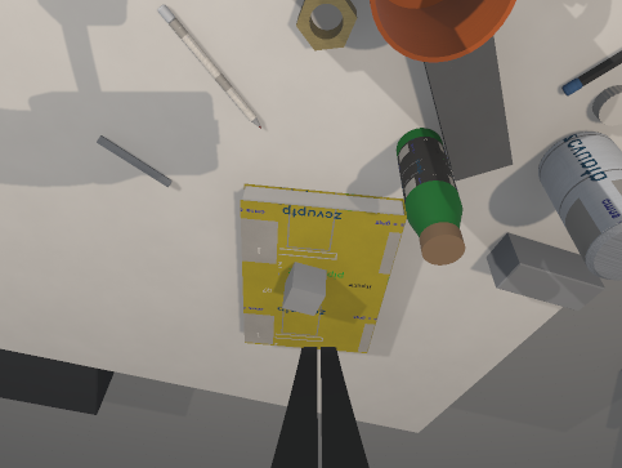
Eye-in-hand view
Of the can located at (x=599, y=203) and the surface at (x=184, y=88), the one farther from the camera is the surface at (x=184, y=88).
Depth comparison of the block located at (x=471, y=111) and the cube located at (x=304, y=289): the farther is the cube.
Taking depth into account, the nut located at (x=326, y=35) and the bottle located at (x=430, y=196) are 5.7 inches apart.
The z-distance from the camera to the bottle located at (x=430, y=196) is 13.2 inches.
The pen located at (x=207, y=63) has a depth from the camera of 14.5 inches.
Between the surface at (x=553, y=324) and the cap located at (x=614, y=105), the greater distance from the camera belongs to the surface at (x=553, y=324).
Seen from the camera, the nut located at (x=326, y=35) lies at a depth of 13.6 inches.
